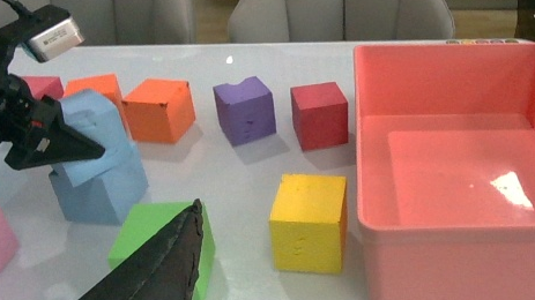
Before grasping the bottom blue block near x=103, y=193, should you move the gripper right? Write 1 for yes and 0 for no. 0
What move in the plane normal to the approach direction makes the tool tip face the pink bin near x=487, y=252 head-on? Pointing the fingers straight at the pink bin calls for a shift of 3.8 inches to the right and 7.0 inches down.
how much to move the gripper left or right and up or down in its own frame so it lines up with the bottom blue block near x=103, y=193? The sideways and vertical offset from the gripper's axis to the bottom blue block near x=103, y=193 is 9.2 inches to the left and 8.7 inches down.
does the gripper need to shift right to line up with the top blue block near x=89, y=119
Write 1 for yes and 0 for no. 0
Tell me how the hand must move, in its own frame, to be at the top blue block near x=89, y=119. Using the gripper's own axes, the move from the fingertips to the top blue block near x=89, y=119 is 9.2 inches to the left, 5.8 inches down and 10.9 inches forward.
